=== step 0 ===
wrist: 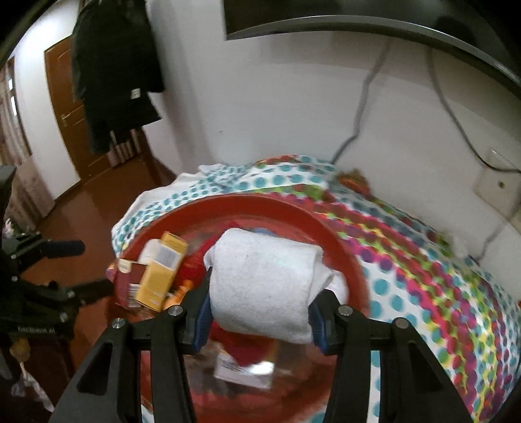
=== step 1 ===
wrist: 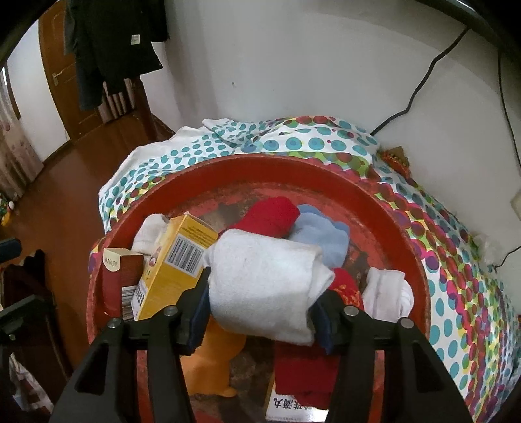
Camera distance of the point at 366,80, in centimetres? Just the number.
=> 23.9
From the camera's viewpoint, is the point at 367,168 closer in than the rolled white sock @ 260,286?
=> no
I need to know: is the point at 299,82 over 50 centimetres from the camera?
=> no
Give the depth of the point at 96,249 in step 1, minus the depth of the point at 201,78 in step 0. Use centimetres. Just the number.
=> -31.8
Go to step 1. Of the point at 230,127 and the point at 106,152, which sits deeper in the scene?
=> point at 106,152
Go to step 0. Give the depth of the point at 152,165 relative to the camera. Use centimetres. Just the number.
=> 138.5
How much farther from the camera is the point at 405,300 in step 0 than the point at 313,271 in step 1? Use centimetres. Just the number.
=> 12.1
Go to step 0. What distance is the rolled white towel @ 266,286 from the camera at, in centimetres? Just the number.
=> 8.7
